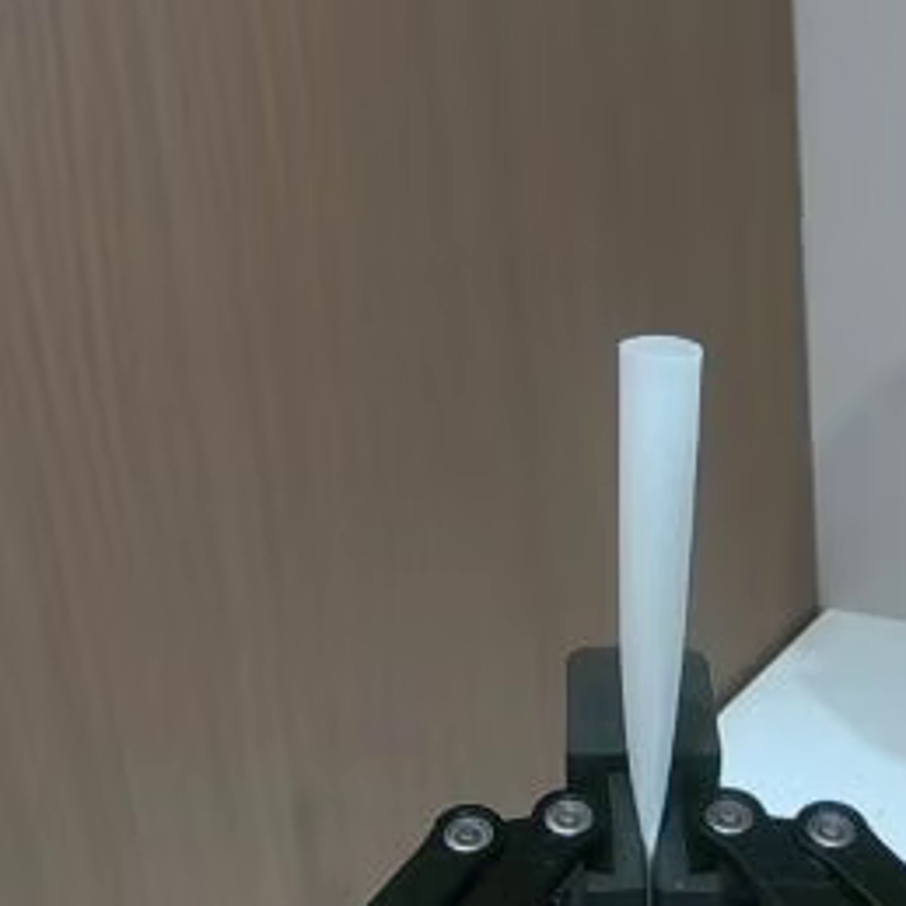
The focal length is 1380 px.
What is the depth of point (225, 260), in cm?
42.3
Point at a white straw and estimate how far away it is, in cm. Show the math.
Position in the image: (662, 369)
Opposite edges: (661, 337), (661, 823)
Span in pixels = 823 - 337 = 486 px
True span ≈ 5.5 cm
Distance = focal length × true span / span in pixels = 1380 × 5.5 / 486 = 15.6 cm
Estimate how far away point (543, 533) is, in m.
0.587
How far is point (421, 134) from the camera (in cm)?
49.3
